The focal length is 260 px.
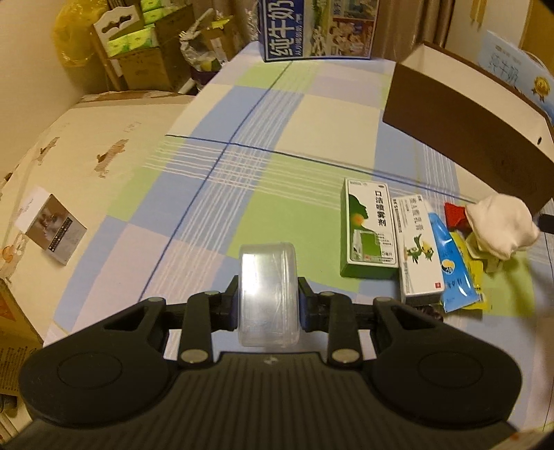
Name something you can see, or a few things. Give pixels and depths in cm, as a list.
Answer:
- milk carton (318,31): 47.5 cm
- blue tube (450,262): 23.7 cm
- yellow packet (474,262): 24.4 cm
- green carton (366,228): 26.0 cm
- bench (277,221): 30.7 cm
- white carton (415,248): 22.1 cm

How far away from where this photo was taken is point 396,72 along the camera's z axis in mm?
315

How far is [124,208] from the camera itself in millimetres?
327

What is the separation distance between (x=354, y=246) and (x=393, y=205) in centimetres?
7.4

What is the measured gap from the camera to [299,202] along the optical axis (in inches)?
12.63

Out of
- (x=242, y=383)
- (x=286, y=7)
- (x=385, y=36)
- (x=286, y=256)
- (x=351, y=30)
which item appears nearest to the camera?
(x=242, y=383)

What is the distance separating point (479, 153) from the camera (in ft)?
0.987

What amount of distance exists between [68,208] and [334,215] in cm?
87.0

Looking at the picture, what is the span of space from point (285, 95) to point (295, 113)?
0.208 ft

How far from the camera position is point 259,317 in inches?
4.66

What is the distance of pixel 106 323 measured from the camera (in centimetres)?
6.9

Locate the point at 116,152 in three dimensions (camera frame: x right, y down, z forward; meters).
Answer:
(-0.580, -0.253, 0.825)

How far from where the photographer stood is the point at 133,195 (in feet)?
1.113

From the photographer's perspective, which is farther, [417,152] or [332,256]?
[417,152]

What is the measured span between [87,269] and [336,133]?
0.419 meters

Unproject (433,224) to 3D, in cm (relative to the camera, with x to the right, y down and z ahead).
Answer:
(19.4, 0.6, 26.4)

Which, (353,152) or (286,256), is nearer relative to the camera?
(286,256)

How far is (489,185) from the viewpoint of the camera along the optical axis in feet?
1.048
